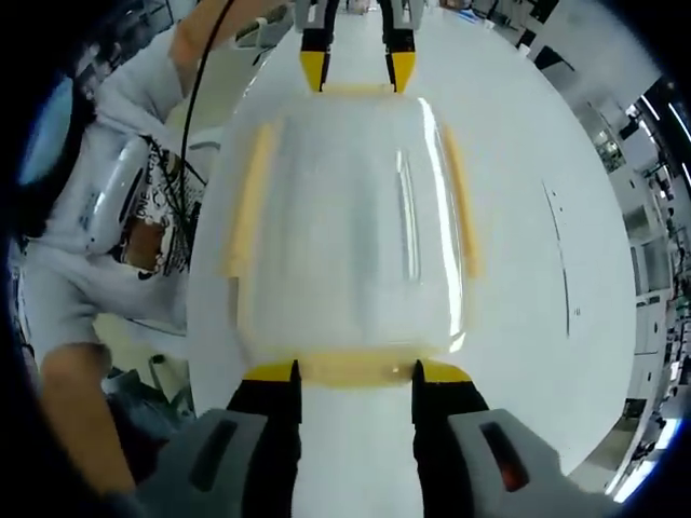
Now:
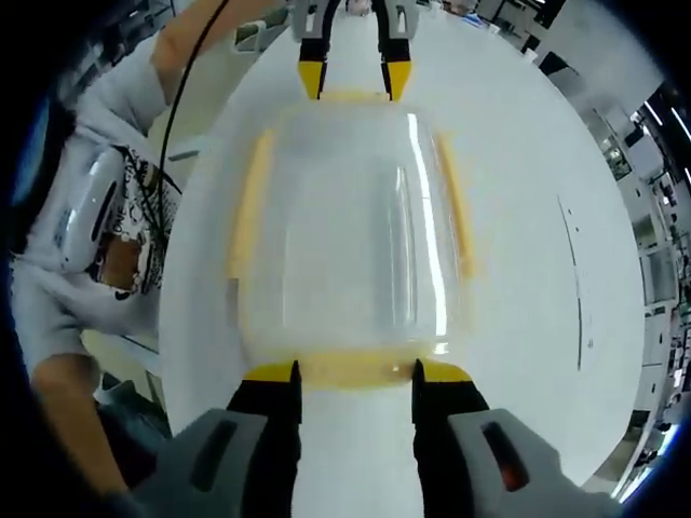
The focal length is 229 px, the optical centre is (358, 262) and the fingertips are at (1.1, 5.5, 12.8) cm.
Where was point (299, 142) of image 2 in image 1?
[302, 135]
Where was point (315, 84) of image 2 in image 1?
[318, 75]
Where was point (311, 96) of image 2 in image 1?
[313, 88]
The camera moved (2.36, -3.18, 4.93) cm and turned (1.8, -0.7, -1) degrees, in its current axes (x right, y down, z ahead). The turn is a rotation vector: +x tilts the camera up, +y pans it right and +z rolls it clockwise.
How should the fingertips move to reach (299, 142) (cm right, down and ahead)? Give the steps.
In image 1: (302, 135)
Lens distortion: too large to triangulate
Depth by eye ≈ 23.8 cm
Right of the camera ≈ -6.9 cm
Down from the camera ≈ -14.2 cm
From the fingertips = (right, down, depth) - fingertips = (-6.9, -14.2, 23.8) - (1.1, 5.5, 12.8) = (-8.0, -19.7, 11.0) cm
Would closing now pinch that exact spot? no
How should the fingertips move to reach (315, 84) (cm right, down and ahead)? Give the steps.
In image 1: (318, 75)
Lens distortion: too large to triangulate
Depth by eye ≈ 14.9 cm
Right of the camera ≈ -3.6 cm
Down from the camera ≈ -15.2 cm
From the fingertips = (right, down, depth) - fingertips = (-3.6, -15.2, 14.9) - (1.1, 5.5, 12.8) = (-4.7, -20.7, 2.1) cm
Would closing now pinch that exact spot? no
